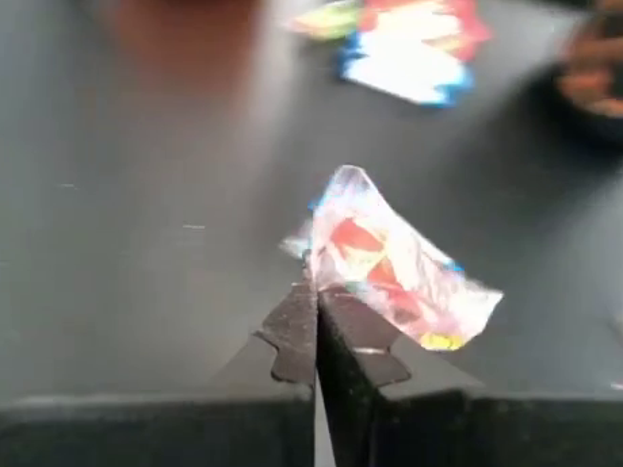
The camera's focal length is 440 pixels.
Need to know the nearer one: point (84, 320) or point (142, 195).
(A) point (84, 320)
(B) point (142, 195)
A
Say how far point (84, 320) is from point (107, 288).
(A) 2 centimeters
(B) 4 centimeters
A
What's the depth to point (364, 355)?
(A) 1 centimeter
(B) 2 centimeters
(C) 4 centimeters
(D) 7 centimeters
D
Out of point (622, 85) and point (88, 230), which one is the farther away?
(A) point (88, 230)
(B) point (622, 85)
B
